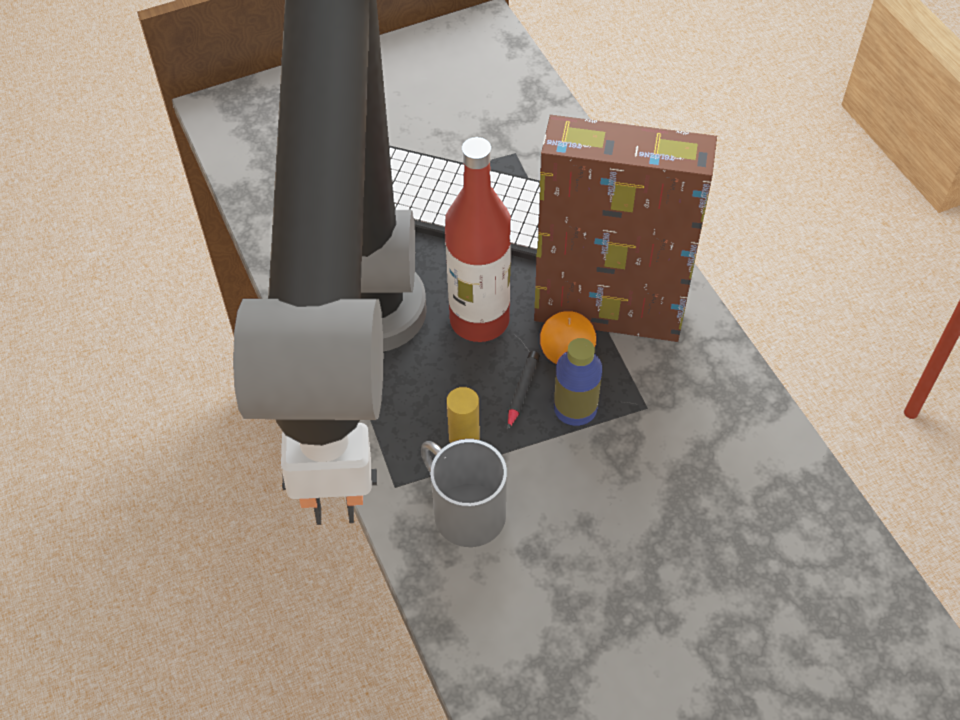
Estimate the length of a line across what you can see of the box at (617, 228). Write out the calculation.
Physical span ~ 18.1 cm
Edge pixels: (538, 218), (699, 239)
Span in the image = sqrt((699 - 538)**2 + (239 - 218)**2) = 162 px
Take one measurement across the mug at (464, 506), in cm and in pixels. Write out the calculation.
Physical span ~ 11.9 cm
Edge pixels: (463, 440), (466, 546)
Span in the image = sqrt((466 - 463)**2 + (546 - 440)**2) = 106 px
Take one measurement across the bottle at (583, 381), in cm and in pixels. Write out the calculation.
Physical span ~ 5.0 cm
Edge pixels: (556, 380), (600, 383)
Span in the image = sqrt((600 - 556)**2 + (383 - 380)**2) = 44 px
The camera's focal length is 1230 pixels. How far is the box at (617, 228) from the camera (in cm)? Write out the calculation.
Distance = focal length * physical span / span in the image = 1230 * 18.1 / 162 = 137.4 cm
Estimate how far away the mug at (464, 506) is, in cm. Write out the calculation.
Distance = focal length * physical span / span in the image = 1230 * 11.9 / 106 = 138.1 cm
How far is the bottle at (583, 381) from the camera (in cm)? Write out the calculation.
Distance = focal length * physical span / span in the image = 1230 * 5.0 / 44 = 139.8 cm
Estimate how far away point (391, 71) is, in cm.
182.1
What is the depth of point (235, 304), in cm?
219.9
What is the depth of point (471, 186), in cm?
133.9
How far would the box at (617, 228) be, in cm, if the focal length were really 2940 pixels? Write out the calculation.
Distance = focal length * physical span / span in the image = 2940 * 18.1 / 162 = 328.5 cm
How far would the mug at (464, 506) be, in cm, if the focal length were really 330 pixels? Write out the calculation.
Distance = focal length * physical span / span in the image = 330 * 11.9 / 106 = 37.0 cm
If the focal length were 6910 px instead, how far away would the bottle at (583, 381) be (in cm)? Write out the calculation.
Distance = focal length * physical span / span in the image = 6910 * 5.0 / 44 = 785.2 cm
